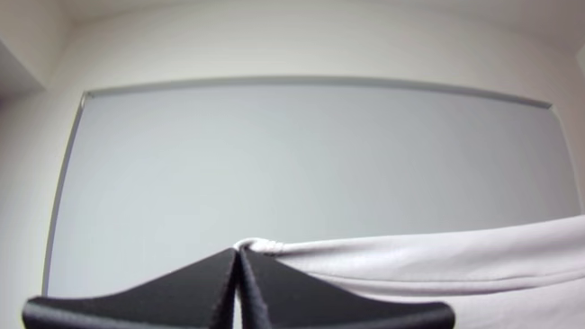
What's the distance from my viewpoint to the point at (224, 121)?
Estimated at 88.0 cm.
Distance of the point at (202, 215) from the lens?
About 76.6 cm from the camera.
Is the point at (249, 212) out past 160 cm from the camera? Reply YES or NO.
NO
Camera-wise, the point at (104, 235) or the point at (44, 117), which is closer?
The point at (104, 235) is closer.
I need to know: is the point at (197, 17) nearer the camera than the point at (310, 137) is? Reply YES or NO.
NO
